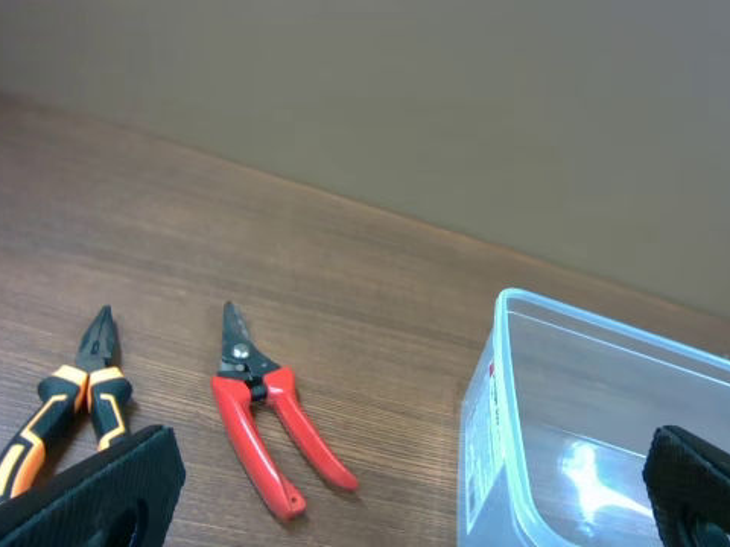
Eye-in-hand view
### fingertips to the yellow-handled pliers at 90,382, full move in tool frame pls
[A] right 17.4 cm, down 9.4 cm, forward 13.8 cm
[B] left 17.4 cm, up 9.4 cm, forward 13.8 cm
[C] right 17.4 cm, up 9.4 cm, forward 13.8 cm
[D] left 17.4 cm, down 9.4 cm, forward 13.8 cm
D

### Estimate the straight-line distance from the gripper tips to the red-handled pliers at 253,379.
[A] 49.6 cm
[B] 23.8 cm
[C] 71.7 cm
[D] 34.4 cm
B

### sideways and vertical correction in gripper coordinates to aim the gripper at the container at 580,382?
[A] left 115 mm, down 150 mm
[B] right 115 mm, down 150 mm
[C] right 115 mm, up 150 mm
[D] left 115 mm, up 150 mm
B

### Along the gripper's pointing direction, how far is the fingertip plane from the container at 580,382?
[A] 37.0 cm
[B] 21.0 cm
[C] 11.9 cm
B

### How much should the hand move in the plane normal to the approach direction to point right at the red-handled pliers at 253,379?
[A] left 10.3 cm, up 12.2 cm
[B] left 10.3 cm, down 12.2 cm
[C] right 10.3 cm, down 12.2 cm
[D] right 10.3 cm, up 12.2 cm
B

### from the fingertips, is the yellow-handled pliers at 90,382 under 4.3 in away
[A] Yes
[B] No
B

